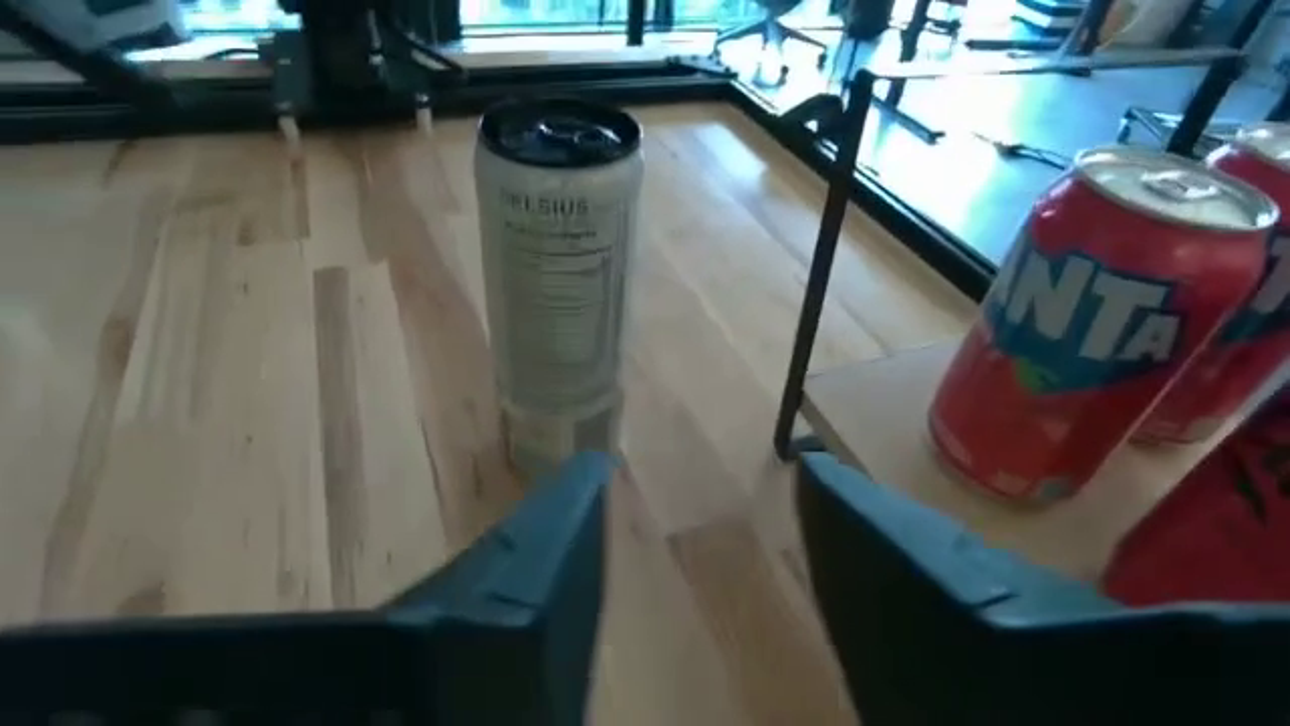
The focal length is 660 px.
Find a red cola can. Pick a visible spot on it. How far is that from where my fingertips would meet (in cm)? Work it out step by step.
Where the fingertips would meet: pixel (720, 476), depth ≈ 10.9 cm
Red cola can: pixel (1131, 269), depth ≈ 18.7 cm
Ahead = object depth - fingertip depth = 18.7 - 10.9 = 7.8 cm
Right of the fingertips ≈ 12.6 cm
Down from the fingertips ≈ -4.6 cm
Distance = sqrt(ahead^2 + right^2 + down^2) = sqrt(7.8^2 + 12.6^2 + (-4.6)^2) = 15.5 cm
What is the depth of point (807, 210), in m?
0.529
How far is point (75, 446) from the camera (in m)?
0.291
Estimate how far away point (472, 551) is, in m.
0.069
